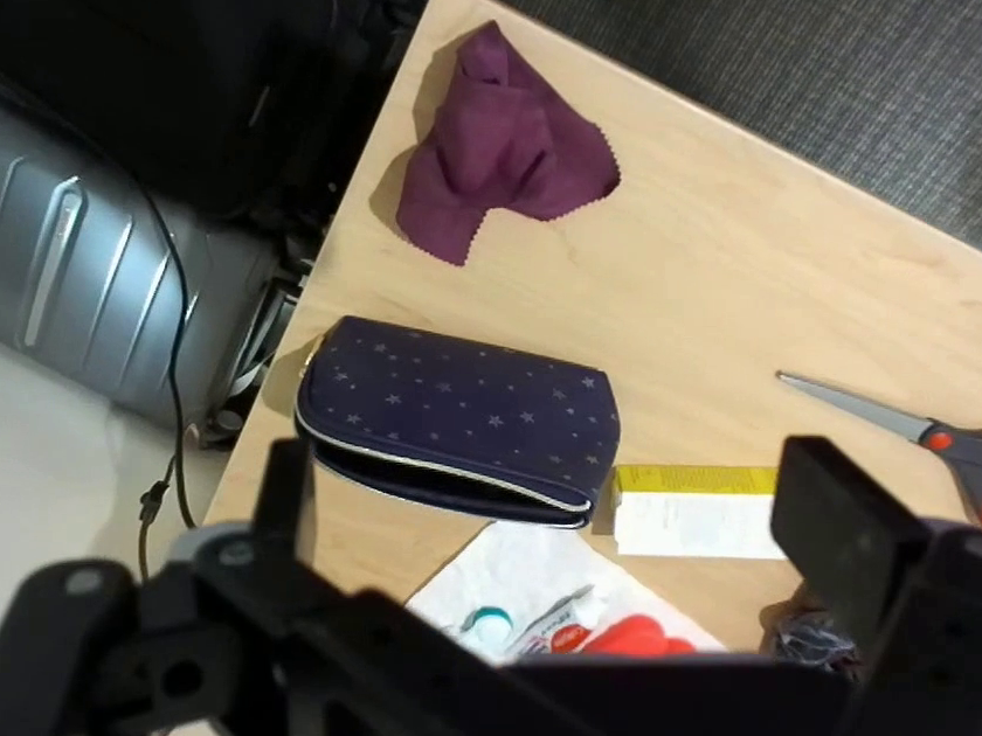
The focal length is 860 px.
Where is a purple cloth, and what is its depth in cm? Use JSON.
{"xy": [511, 153], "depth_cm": 44.6}
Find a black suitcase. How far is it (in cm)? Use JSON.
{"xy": [215, 63], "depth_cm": 99.7}
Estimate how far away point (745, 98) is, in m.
1.140
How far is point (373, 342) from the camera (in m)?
0.513
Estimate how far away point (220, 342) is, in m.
1.222
